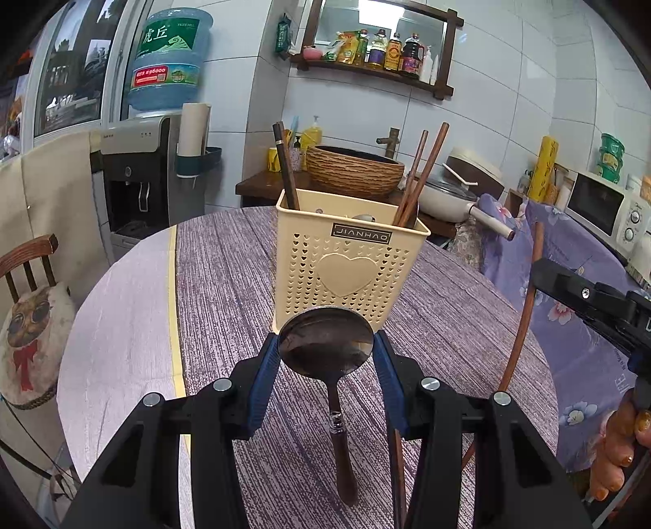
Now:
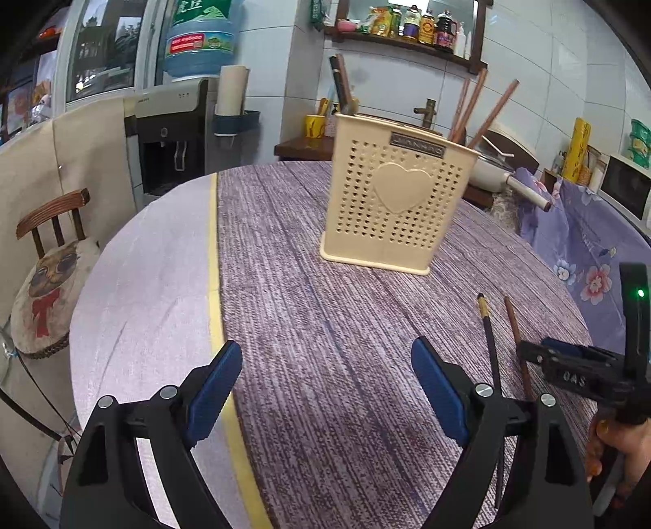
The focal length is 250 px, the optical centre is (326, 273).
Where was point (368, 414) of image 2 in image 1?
[317, 483]
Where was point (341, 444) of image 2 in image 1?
[295, 507]
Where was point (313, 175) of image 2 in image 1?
[271, 226]
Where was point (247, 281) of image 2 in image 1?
[206, 364]
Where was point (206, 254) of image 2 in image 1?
[168, 332]
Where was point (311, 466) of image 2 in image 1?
[273, 524]
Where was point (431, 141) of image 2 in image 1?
[375, 229]
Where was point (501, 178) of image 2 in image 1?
[464, 209]
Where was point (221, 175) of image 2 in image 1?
[181, 228]
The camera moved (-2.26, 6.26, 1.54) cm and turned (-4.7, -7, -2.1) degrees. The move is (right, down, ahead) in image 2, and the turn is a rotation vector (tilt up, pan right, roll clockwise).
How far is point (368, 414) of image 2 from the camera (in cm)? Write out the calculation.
Match in image 1: (317, 483)
Lens distortion: too large to triangulate
Depth by eye: about 14.7 cm
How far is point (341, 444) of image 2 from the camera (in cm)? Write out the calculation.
Match in image 1: (295, 507)
Lens distortion: too large to triangulate
Depth by eye: about 12.8 cm
